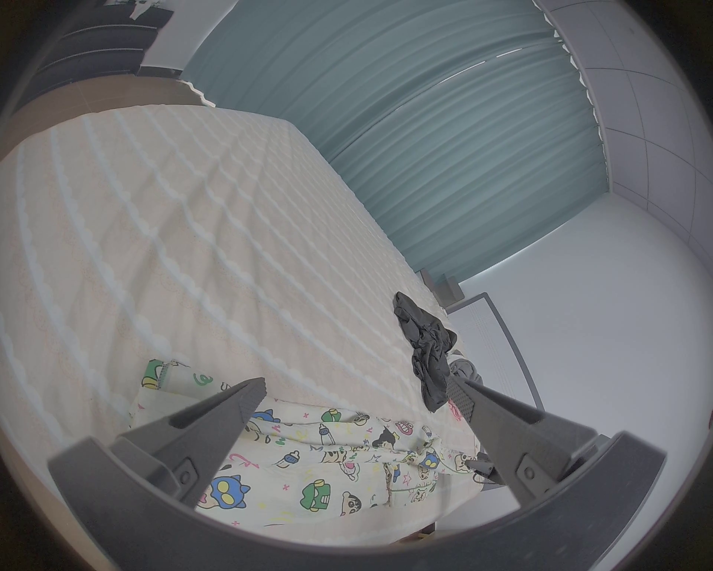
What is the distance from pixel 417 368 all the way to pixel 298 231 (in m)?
0.582

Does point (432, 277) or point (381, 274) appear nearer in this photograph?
point (381, 274)

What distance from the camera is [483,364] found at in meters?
1.208

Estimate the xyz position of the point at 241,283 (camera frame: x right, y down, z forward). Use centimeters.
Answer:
(-17.4, -0.4, 26.7)

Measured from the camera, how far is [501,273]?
1604 millimetres

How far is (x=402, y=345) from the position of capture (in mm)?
635

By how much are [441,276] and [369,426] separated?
1.856 m

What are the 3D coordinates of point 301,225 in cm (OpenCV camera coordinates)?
(-14.4, -15.8, 48.7)

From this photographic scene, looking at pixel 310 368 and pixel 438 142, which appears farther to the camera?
pixel 438 142

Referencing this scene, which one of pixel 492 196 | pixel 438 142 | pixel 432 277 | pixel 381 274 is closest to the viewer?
pixel 381 274

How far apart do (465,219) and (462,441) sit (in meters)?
1.592

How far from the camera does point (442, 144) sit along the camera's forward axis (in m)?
1.138

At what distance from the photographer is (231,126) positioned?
0.415 metres

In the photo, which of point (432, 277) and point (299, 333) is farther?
point (432, 277)

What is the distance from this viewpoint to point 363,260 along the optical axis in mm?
732

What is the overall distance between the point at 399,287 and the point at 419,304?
24.7 centimetres

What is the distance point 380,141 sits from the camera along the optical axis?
1.178 m

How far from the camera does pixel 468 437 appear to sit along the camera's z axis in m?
0.737

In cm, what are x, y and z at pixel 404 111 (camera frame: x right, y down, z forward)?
(33.7, -120.3, 102.6)

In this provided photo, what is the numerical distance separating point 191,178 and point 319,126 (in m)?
1.293

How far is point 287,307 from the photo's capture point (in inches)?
12.70

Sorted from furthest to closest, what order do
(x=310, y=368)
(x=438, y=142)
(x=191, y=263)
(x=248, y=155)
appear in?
(x=438, y=142) → (x=248, y=155) → (x=310, y=368) → (x=191, y=263)

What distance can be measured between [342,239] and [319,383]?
1.600 ft
